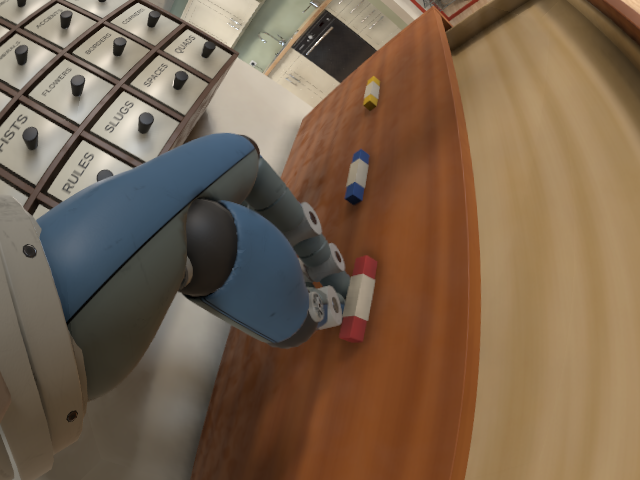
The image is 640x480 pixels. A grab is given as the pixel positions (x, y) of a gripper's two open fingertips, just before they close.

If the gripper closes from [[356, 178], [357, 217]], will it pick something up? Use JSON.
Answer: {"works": false, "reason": "finger_hits_object"}

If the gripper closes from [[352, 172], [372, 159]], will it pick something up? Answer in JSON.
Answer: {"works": true}

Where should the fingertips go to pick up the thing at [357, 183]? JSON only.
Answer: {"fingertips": [[354, 208], [366, 149]]}

